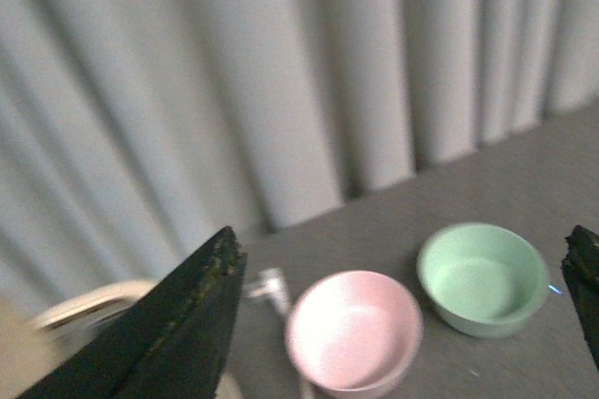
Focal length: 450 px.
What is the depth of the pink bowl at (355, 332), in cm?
42.6
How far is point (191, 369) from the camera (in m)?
0.076
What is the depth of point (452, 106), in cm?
57.9
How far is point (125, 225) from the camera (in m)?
0.465
